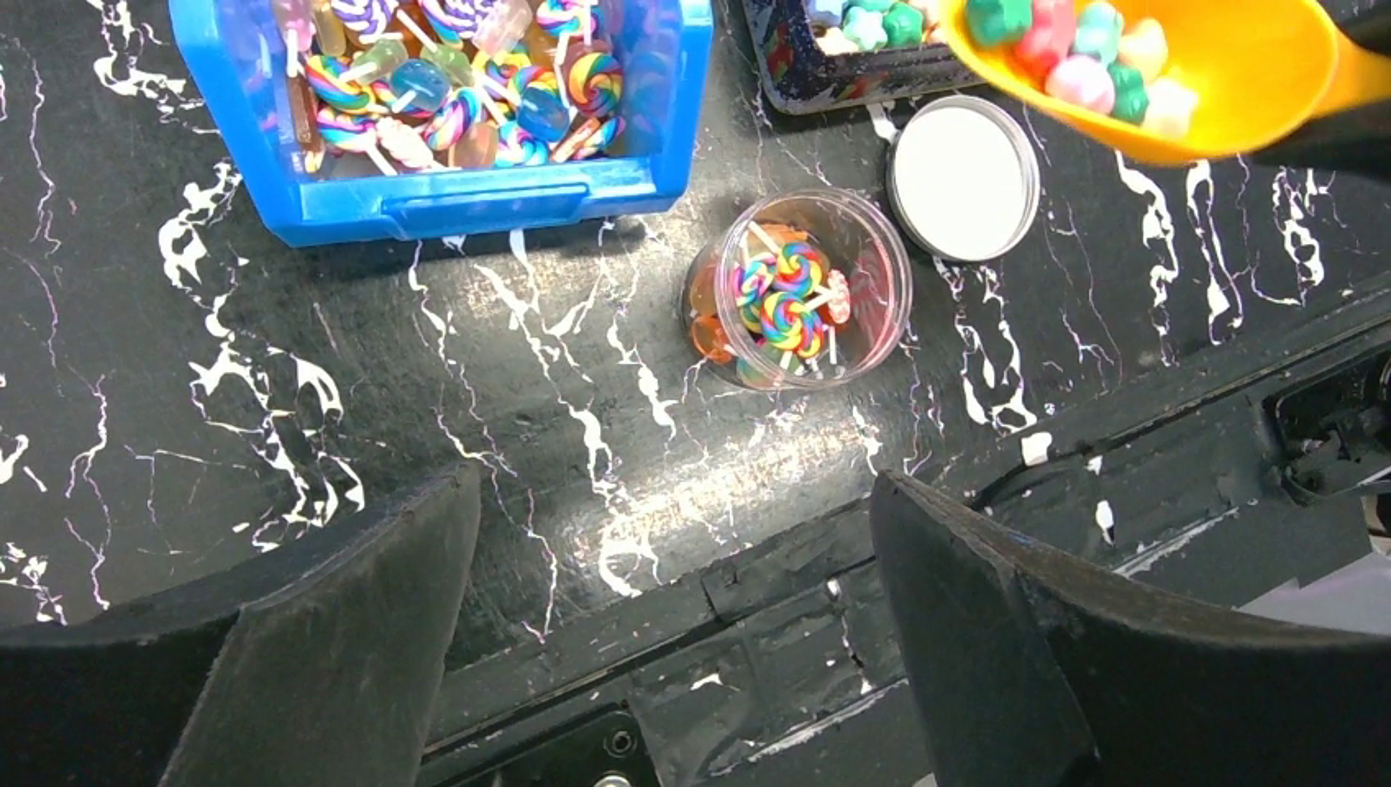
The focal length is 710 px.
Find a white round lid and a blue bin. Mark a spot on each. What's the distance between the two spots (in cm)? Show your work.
White round lid: pixel (963, 163), depth: about 36.9 cm
Blue bin: pixel (479, 200), depth: about 26.0 cm
Gap across the image: about 22.7 cm
Depth gap = 36.9 - 26.0 = 10.9 cm
Total distance = sqrt(gap across the image^2 + depth gap^2) = sqrt(22.7^2 + 10.9^2) = 25.2 cm
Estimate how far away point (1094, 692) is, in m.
0.070
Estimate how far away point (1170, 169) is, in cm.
40.8
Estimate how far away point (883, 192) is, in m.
0.361
